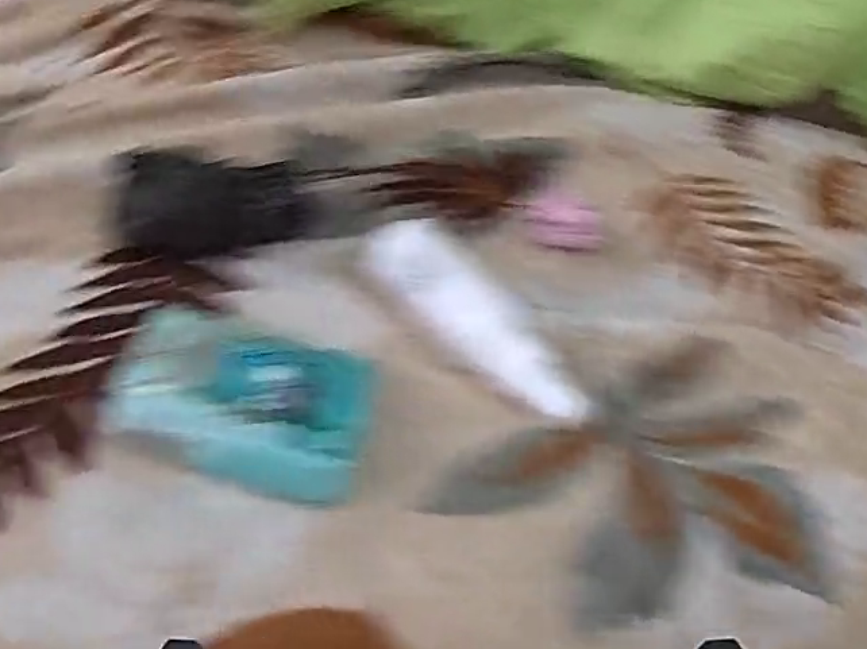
Prompt: If a sheet were pulled sideways across the picture so it covered the white bottle at (473, 320) before the teal packet at (249, 412), which side would it come from, right or left?
Response: right

Prompt: The teal packet at (249, 412) would fall on which page of a book spread, right or left, if the image is printed as-is?
Response: left

